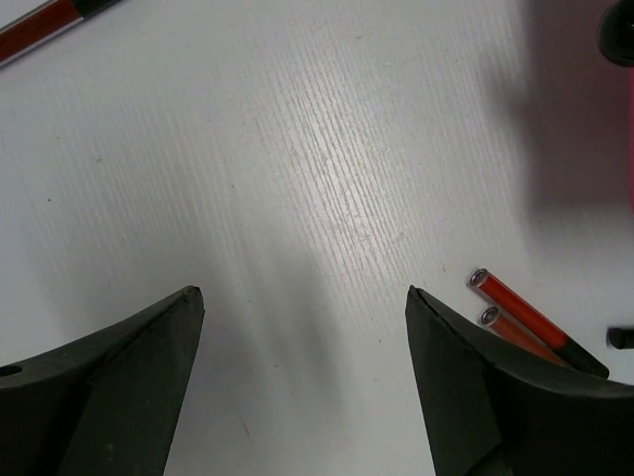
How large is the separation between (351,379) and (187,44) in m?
0.21

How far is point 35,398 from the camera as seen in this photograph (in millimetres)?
62

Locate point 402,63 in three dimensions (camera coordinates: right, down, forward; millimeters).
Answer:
(49, -100, 245)

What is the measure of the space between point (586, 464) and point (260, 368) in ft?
0.68

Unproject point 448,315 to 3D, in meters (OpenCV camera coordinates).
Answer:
(0.036, 0.021, 0.114)

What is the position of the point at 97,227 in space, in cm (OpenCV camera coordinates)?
(-11.9, -0.6, 23.1)

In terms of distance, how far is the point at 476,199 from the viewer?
0.830 ft

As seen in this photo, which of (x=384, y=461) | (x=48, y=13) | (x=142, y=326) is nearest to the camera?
(x=142, y=326)

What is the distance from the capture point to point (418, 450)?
25.5 centimetres

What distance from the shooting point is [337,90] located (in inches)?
9.53

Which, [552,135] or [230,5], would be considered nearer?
[230,5]

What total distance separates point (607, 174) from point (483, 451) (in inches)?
9.81

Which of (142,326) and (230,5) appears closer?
(142,326)

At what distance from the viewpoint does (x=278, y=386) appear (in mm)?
245

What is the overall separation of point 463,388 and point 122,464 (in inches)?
2.95

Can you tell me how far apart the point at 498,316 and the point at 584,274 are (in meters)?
0.07

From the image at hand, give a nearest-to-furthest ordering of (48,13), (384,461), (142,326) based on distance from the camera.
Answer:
(142,326) → (48,13) → (384,461)

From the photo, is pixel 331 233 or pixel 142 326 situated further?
pixel 331 233

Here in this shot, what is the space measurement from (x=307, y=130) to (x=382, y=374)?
0.15 m

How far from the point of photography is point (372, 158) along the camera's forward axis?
24.6cm

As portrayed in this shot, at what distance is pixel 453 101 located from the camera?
0.818ft

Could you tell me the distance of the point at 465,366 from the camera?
0.293 ft

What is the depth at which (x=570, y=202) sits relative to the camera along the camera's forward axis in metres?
0.26
